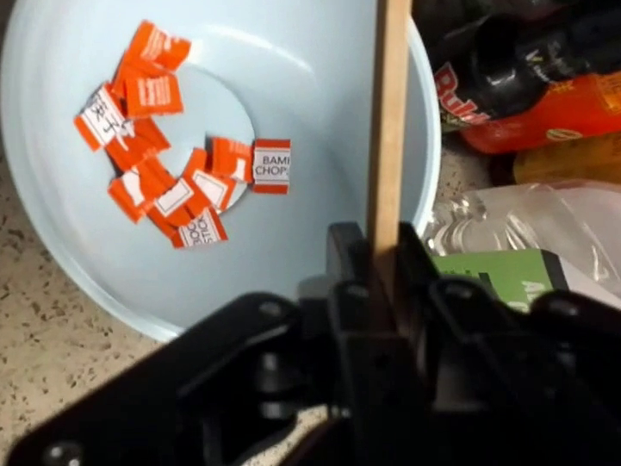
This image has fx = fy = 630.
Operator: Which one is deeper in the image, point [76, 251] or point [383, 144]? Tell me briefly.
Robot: Between point [383, 144] and point [76, 251], the greater distance from the camera belongs to point [76, 251].
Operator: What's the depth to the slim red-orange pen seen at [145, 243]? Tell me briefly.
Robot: This image doesn't seem to have a slim red-orange pen in it.
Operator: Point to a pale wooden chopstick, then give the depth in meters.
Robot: [390, 84], 0.145 meters
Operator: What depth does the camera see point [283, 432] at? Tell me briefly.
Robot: Seen from the camera, point [283, 432] lies at a depth of 0.126 meters.
